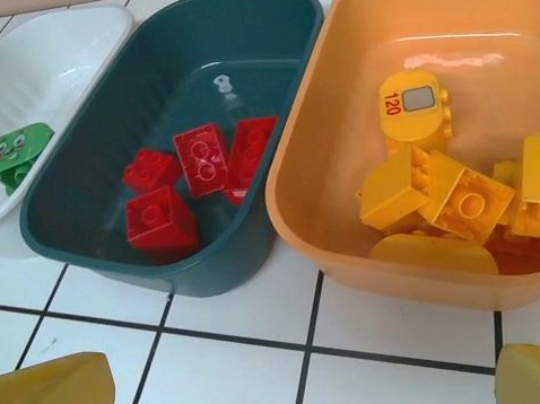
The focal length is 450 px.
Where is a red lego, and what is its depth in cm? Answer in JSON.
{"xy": [162, 228], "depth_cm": 27.3}
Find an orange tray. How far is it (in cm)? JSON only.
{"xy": [508, 24], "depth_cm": 32.6}
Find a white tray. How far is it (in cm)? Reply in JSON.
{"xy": [36, 76], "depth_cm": 45.6}
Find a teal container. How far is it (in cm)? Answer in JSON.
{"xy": [162, 89], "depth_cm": 39.0}
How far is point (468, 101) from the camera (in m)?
0.314
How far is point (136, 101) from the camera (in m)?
0.366
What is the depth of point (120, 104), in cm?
35.3
